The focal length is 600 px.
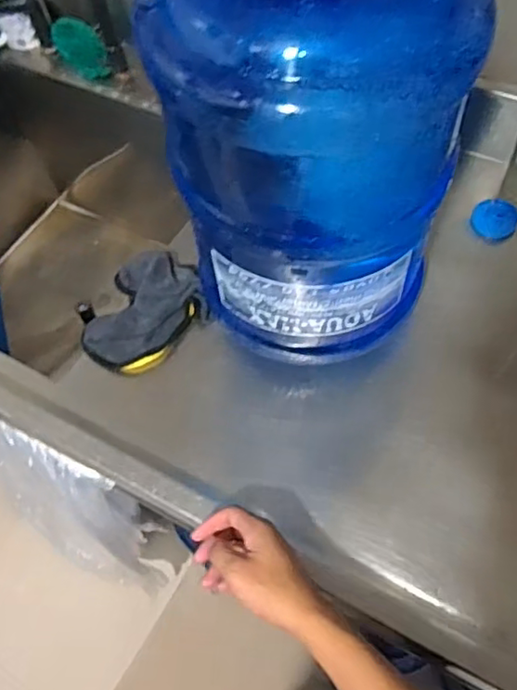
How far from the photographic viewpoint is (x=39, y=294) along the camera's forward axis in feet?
3.882

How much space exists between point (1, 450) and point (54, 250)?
0.417 meters

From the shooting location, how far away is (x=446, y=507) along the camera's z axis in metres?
0.593

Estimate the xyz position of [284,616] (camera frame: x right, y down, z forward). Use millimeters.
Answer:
(22, 209, 466)

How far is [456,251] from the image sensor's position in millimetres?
812

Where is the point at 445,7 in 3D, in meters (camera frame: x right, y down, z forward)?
(0.126, -0.227, 0.391)

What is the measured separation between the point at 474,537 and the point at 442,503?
0.043m

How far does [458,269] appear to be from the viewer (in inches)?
32.28

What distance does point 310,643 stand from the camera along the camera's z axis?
453 mm

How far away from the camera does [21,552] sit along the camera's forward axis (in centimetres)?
147.2

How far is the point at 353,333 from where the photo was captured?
600 mm

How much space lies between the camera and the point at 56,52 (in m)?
0.974

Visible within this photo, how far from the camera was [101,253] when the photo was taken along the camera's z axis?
1.228 metres

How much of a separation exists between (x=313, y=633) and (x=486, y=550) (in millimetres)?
206

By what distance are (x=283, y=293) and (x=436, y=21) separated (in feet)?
0.794

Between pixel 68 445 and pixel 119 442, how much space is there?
0.054m

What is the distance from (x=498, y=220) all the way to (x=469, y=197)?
0.239 feet

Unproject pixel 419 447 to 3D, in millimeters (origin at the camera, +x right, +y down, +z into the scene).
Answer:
(176, 110, 642)
